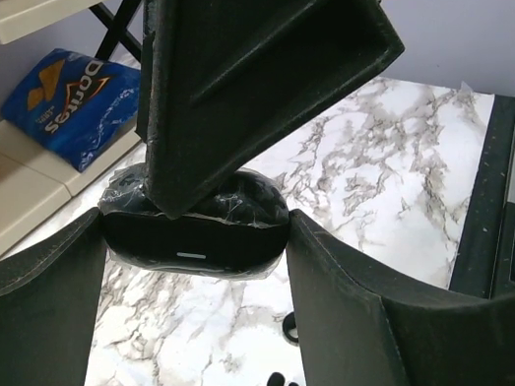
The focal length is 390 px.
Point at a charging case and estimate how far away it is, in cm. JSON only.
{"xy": [193, 243], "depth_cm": 12.9}
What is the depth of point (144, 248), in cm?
13.0
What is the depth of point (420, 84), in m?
0.632
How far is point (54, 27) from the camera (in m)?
0.708
